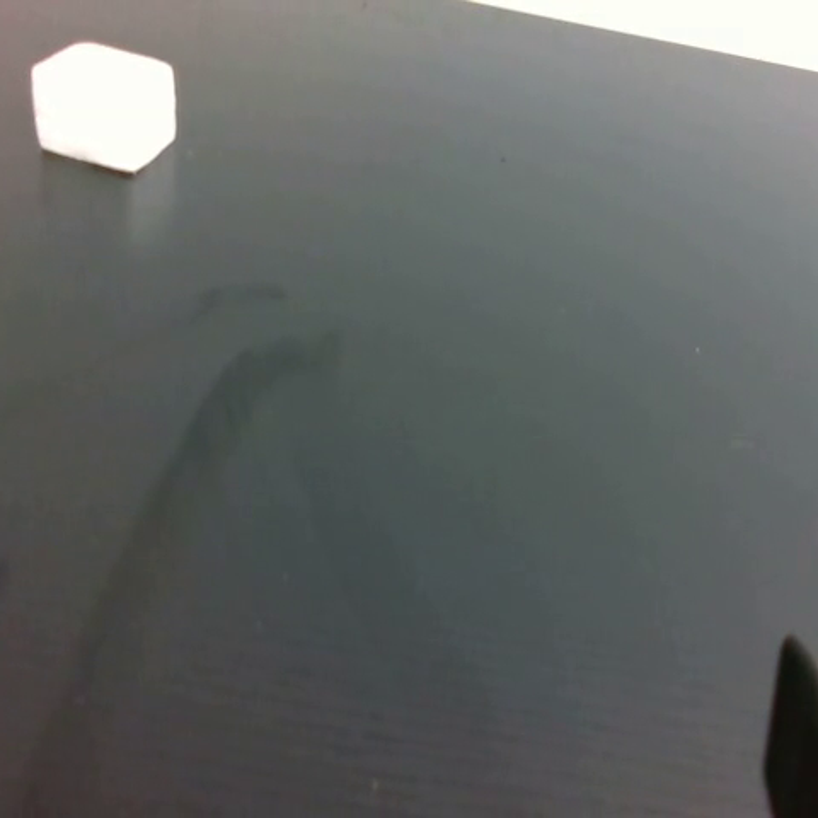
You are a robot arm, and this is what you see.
The white cube at column 104, row 101 has a depth from the camera of three hundred twenty millimetres.
A grasp on the white cube at column 104, row 101 requires a jaw opening of about forty-five millimetres.
